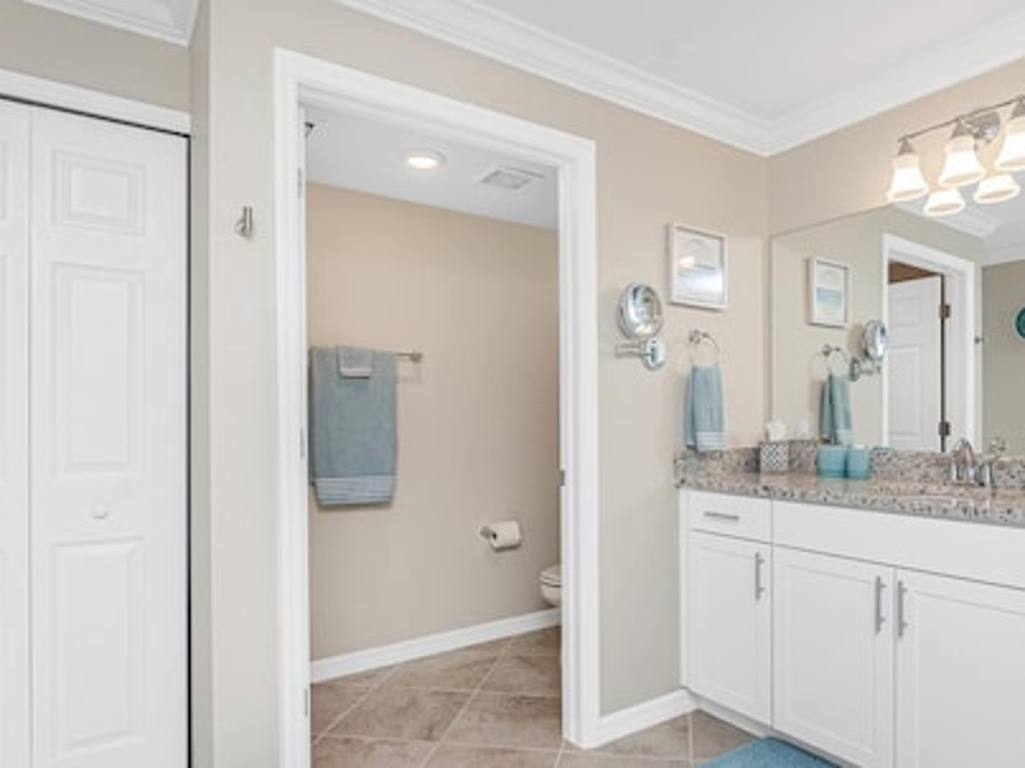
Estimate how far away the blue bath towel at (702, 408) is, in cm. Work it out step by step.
Edge pixels: (705, 364), (704, 452)
Physical size ≈ 32.9 cm
Apparent size = √((705 - 704)² + (452 - 364)²) = 88 px
Focal length ≈ 670 px
Distance from the camera = focal length × physical size / apparent size = 670 × 32.9 / 88 = 250.5 cm
